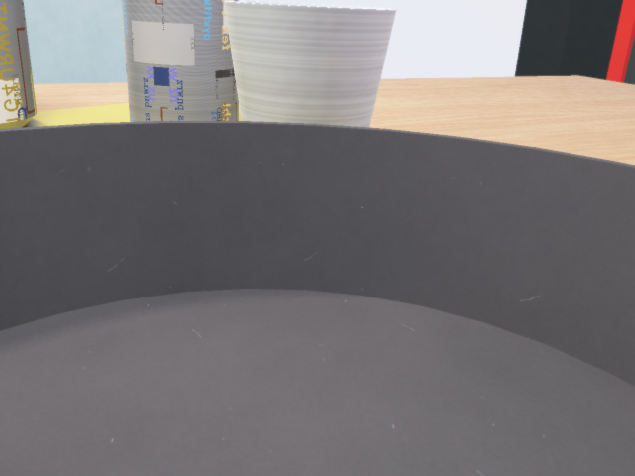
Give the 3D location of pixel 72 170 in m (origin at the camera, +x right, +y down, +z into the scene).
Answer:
(-0.063, -0.018, 0.159)

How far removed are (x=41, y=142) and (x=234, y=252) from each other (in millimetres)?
57

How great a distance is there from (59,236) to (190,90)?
0.675ft

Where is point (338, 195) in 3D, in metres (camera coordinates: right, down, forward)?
(0.006, -0.012, 0.173)

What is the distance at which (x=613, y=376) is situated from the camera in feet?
0.449

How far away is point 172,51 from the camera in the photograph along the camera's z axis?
1.096 ft

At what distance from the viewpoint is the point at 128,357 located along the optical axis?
135 millimetres

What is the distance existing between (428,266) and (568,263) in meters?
0.035

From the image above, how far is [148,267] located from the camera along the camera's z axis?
0.163 metres

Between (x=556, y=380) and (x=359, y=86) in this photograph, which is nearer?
(x=556, y=380)

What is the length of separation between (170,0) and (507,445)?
291 mm

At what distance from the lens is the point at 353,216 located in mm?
172

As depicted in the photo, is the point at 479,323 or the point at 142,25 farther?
the point at 142,25

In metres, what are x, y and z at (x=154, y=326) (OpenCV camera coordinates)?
(-0.039, 0.021, 0.148)

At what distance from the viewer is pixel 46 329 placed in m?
0.144

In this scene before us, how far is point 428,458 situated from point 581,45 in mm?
3230

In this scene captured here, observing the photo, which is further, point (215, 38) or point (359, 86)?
point (215, 38)

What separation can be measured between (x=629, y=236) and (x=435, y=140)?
5.6 cm

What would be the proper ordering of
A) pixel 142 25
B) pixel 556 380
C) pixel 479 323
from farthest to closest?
pixel 142 25 > pixel 479 323 > pixel 556 380

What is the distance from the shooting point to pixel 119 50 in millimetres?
4322

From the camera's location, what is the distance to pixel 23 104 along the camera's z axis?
352mm

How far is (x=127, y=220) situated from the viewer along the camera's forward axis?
0.535 ft

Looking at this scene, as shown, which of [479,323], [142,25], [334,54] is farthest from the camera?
[142,25]
